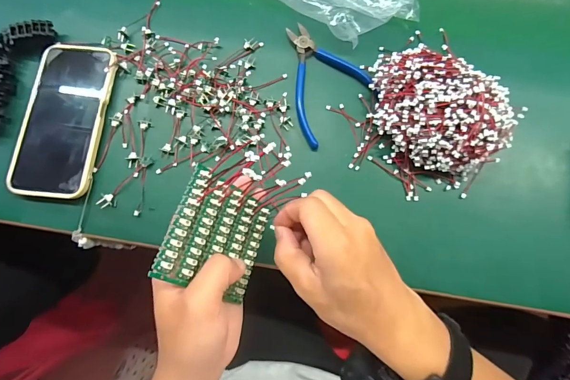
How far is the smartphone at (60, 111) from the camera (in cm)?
37.6
